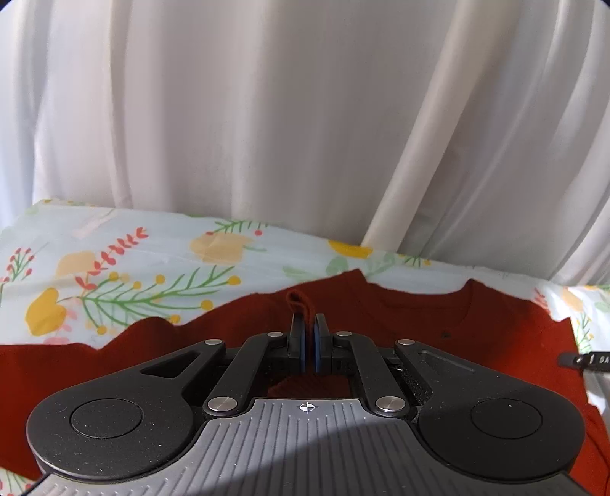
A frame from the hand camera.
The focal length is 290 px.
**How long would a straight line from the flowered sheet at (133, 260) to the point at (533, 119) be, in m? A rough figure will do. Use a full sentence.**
The vector from the flowered sheet at (133, 260) to the point at (533, 119) has a length of 0.54 metres.

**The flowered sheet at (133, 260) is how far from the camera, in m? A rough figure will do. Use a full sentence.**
From where the picture was taken, the flowered sheet at (133, 260) is about 0.27 metres away.

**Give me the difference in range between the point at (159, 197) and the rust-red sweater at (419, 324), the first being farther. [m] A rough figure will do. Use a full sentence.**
The additional distance from the camera to the point at (159, 197), beyond the rust-red sweater at (419, 324), is 0.09 metres.

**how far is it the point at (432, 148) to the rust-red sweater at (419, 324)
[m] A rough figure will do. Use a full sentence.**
The distance from the point at (432, 148) to the rust-red sweater at (419, 324) is 0.19 metres.

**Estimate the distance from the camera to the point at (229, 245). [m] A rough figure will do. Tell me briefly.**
The depth of the point at (229, 245) is 0.32 metres.

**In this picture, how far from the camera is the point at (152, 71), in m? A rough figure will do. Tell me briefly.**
The depth of the point at (152, 71) is 0.25 metres.

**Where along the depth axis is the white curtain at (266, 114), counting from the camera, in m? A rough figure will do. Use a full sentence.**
The white curtain at (266, 114) appears at a camera distance of 0.28 metres.

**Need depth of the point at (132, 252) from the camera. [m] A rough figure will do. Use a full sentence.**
Judging by eye, the point at (132, 252) is 0.28 metres from the camera.

